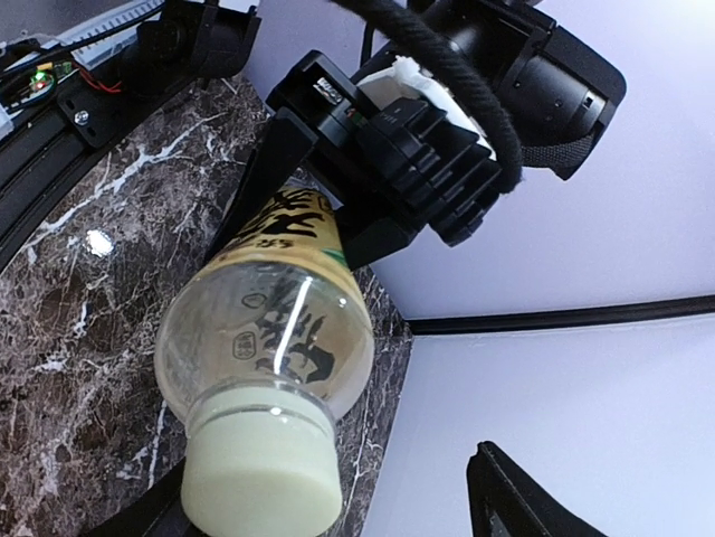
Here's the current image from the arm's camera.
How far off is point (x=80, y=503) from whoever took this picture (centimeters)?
24.0 centimeters
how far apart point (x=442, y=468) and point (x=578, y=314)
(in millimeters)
427 millimeters
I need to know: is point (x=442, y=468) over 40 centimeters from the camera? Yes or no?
yes
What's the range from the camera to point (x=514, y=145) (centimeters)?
8.0 centimeters
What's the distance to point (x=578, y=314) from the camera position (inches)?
28.2 inches
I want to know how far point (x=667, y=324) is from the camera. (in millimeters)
606 millimeters
